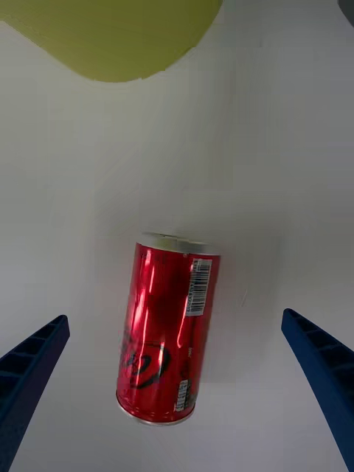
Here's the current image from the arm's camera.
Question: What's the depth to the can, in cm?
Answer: 15.9 centimeters

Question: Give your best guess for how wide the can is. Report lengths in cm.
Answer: 5.0 centimeters

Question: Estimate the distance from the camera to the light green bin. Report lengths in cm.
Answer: 19.3 centimeters

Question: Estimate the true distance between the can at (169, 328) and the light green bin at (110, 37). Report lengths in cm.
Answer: 19.2 centimeters

